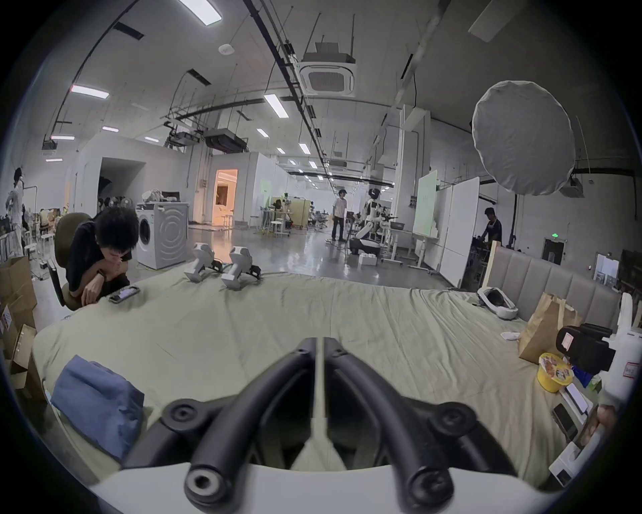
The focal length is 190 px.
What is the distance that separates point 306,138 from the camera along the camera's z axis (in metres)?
6.530

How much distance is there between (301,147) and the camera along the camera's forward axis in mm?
6754

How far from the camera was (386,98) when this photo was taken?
4.224 m

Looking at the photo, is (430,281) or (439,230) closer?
(430,281)

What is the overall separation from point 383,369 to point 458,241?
311.9 cm

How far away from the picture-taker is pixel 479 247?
2.955 meters

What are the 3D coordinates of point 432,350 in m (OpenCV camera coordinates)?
(0.349, 0.290, 0.486)

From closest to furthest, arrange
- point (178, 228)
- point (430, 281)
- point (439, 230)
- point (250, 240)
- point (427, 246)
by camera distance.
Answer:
point (178, 228), point (430, 281), point (439, 230), point (427, 246), point (250, 240)

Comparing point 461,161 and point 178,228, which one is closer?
point 178,228

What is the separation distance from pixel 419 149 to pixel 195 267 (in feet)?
22.537

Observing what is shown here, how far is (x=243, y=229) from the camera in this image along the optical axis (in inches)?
251.68

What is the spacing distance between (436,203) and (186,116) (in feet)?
24.217

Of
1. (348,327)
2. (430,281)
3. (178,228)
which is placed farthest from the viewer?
(430,281)

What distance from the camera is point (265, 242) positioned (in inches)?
186.29

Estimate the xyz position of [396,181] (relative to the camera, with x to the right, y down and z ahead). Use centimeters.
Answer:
(251.3, -253.7, 565.7)

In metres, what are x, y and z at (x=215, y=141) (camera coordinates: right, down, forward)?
(-3.667, -4.067, 5.128)

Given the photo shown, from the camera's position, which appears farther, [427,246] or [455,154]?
[455,154]

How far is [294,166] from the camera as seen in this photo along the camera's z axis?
7358 mm

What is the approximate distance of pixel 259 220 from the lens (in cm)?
681.1

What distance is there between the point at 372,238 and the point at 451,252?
1.945m

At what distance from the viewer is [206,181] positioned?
6269 mm

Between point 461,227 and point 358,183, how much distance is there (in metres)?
5.115

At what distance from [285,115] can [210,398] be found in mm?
5560
